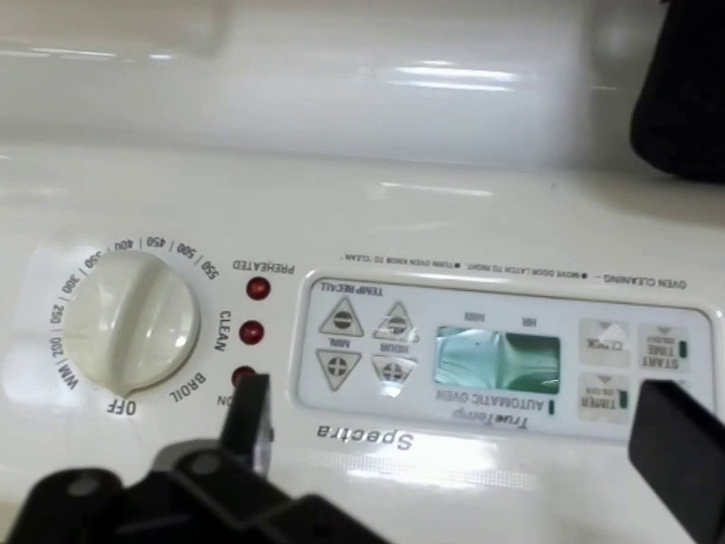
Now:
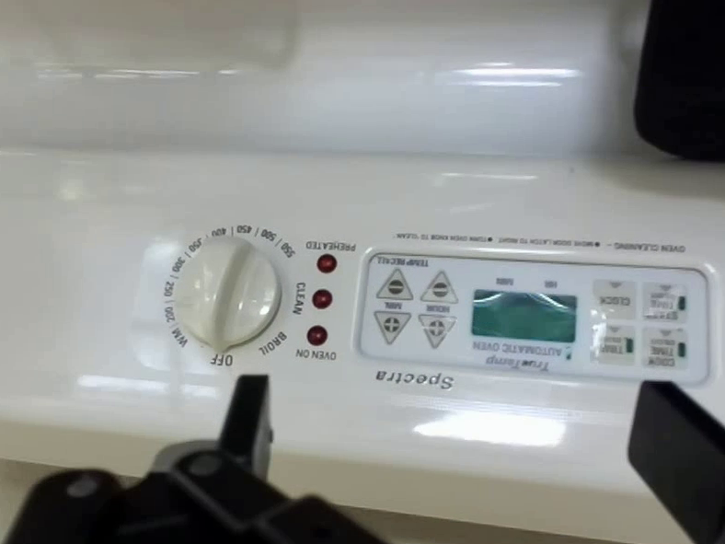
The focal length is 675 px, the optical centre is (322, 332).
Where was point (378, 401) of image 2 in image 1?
[320, 464]
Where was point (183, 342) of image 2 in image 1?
[73, 384]
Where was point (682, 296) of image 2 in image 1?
[683, 341]
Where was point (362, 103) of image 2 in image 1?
[303, 100]
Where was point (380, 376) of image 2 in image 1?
[322, 431]
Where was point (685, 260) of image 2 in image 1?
[687, 298]
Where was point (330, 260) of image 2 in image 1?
[263, 284]
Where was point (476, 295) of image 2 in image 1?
[440, 332]
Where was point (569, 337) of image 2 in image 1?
[552, 387]
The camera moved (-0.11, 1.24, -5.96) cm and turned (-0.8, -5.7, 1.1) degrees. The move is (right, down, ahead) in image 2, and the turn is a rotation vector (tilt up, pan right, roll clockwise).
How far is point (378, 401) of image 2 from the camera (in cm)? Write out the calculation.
In image 1: (320, 464)
Lens distortion: small
With the camera's turn undone = (320, 464) rotated by (0.8, 5.7, -1.1) degrees = (390, 454)
Disparity in y = 454 - 401 = 53 px
Pixels from centre = 454 - 332 = 122 px
Depth = (focal length * move down - pixels from centre * move ahead) / disparity = (675 * 1.24 - 122 * (-5.96)) / 53 = (837 - (-727.12)) / 53 = 1564.12 / 53 = 29.5 cm
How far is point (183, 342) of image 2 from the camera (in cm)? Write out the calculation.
In image 1: (73, 384)
Lens distortion: small
With the camera's turn undone = (73, 384) rotated by (0.8, 5.7, -1.1) degrees = (148, 377)
Disparity in x = 148 - 183 = -35 px
Pixels from centre = 148 - 322 = -174 px
Depth = (focal length * move right - pixels from centre * move ahead) / disparity = (675 * (-0.11) - (-174) * (-5.96)) / (-35) = (-74.25 - 1037.04) / (-35) = -1111.29 / (-35) = 31.8 cm
